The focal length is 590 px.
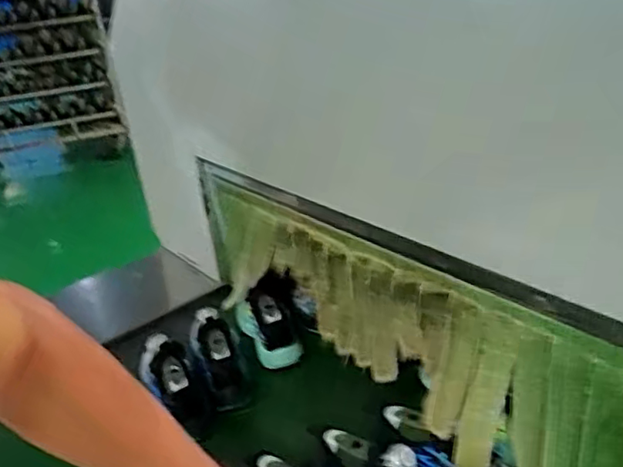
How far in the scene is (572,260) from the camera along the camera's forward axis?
1.885 feet

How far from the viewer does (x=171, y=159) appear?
107.6 centimetres

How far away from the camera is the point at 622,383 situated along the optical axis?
53.3 centimetres

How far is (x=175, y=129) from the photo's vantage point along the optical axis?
101.7cm

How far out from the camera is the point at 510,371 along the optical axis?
63.6 centimetres

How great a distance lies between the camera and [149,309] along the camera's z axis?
50.25 inches

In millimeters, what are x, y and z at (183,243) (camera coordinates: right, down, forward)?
(-257, 21, 1190)

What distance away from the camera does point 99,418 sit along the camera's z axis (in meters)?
0.416

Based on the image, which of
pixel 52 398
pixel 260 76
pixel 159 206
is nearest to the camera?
pixel 52 398

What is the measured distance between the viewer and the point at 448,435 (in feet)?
2.126

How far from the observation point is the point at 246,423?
842 millimetres

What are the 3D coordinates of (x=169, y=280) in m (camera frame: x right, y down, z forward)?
(-0.307, 0.102, 1.280)

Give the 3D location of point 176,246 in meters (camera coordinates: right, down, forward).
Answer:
(-0.276, 0.026, 1.210)

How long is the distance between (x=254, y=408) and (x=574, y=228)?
0.515 metres

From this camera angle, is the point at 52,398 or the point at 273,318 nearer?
the point at 52,398

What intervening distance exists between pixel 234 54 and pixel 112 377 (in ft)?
1.836

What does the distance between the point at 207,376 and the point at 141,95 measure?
0.498m

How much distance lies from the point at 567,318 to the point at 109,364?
407 millimetres

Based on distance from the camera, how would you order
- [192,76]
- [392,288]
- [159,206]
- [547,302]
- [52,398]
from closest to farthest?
[52,398] < [547,302] < [392,288] < [192,76] < [159,206]

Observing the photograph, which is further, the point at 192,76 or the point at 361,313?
the point at 192,76

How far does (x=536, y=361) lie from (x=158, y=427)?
1.256 feet

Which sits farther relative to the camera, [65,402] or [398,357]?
[398,357]
